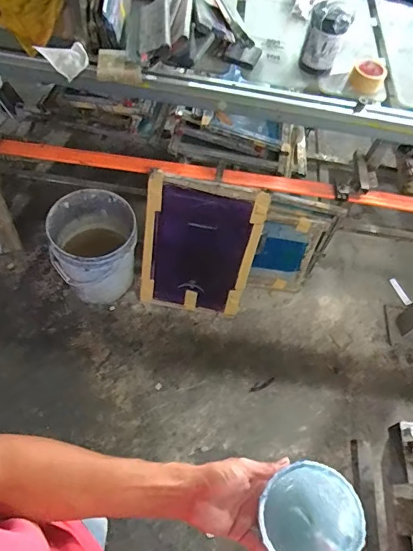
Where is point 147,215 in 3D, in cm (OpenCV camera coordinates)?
(-19.0, -19.5, 137.7)

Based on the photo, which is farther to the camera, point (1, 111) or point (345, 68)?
point (1, 111)

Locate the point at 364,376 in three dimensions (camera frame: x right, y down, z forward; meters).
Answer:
(0.601, 0.384, 1.615)

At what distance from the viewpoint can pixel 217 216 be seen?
1389mm

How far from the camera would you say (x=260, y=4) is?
53.86 inches

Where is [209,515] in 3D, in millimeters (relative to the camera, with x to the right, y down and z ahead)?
(3, 276, 490)

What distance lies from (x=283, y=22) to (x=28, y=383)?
145.7 cm

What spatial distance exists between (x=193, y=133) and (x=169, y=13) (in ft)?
1.885

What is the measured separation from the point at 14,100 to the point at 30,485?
155.0 cm

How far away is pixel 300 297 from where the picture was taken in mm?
1747

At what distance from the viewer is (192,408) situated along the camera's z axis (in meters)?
1.468

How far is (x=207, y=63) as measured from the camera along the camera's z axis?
114.9cm

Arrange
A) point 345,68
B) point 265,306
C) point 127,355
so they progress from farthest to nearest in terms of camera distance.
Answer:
point 265,306 > point 127,355 > point 345,68

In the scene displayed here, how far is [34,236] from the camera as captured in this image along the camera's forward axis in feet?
5.539

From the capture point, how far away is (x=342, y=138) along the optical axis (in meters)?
2.004

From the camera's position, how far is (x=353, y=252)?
1.869m

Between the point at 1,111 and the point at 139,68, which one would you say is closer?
the point at 139,68

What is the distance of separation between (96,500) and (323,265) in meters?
1.535

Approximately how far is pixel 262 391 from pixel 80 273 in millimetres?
759

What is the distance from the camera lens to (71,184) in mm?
1603

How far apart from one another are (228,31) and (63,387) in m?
1.207

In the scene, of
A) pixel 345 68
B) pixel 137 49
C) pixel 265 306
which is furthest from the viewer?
pixel 265 306

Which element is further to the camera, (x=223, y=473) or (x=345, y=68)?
(x=345, y=68)
